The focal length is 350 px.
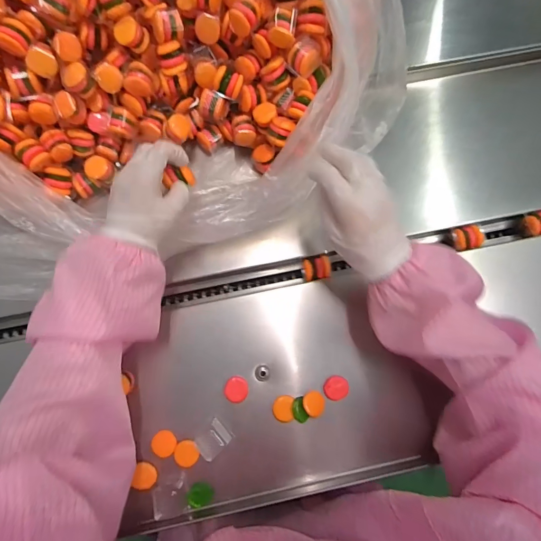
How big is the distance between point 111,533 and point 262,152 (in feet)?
1.463

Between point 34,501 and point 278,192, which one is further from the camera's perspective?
point 278,192

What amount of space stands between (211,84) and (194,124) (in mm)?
58

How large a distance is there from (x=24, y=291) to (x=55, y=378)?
5.87 inches

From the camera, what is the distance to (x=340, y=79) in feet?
1.261

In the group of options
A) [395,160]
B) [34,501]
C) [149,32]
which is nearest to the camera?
[34,501]

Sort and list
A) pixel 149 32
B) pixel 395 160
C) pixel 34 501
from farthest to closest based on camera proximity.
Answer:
pixel 395 160, pixel 149 32, pixel 34 501

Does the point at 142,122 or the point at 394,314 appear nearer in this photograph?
the point at 394,314

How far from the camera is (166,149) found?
13.75 inches

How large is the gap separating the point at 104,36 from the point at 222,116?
0.164 metres

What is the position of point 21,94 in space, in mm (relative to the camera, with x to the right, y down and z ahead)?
(-287, -202, 402)

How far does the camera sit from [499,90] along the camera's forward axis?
826mm

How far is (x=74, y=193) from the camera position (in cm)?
45.2

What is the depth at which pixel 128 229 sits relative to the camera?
337 mm

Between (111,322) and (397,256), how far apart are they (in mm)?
267

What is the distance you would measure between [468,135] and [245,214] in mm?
817

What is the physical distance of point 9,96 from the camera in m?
0.386

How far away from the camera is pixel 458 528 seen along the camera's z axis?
267 millimetres

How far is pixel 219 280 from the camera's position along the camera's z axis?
47.2 centimetres

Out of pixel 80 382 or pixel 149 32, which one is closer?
pixel 80 382

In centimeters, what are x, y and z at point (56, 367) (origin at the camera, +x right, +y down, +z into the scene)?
(-18.4, 8.3, 30.1)

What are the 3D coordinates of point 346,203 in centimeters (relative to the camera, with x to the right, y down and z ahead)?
(6.8, -6.0, 31.2)

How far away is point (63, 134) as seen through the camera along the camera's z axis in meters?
0.426
